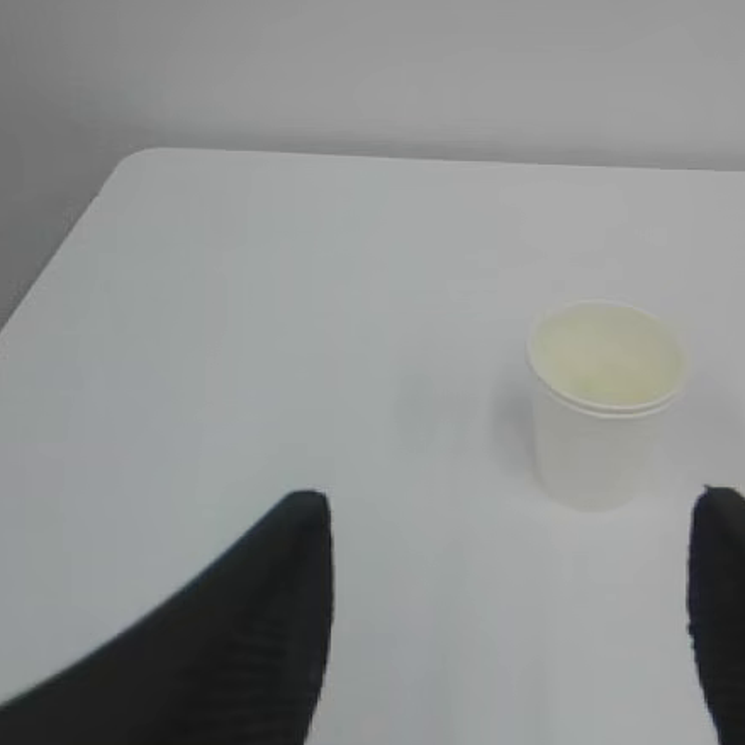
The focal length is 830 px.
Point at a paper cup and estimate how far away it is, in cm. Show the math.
Position in the image: (608, 362)
Endpoints: (607, 302), (607, 508)
Size in the image = 508 - 302 = 206 px
Actual size ≈ 10.0 cm
Depth = focal length × actual size / size in the image = 830 × 10.0 / 206 = 40.3 cm
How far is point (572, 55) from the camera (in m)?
0.62
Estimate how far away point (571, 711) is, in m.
0.34
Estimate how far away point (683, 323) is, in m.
0.53
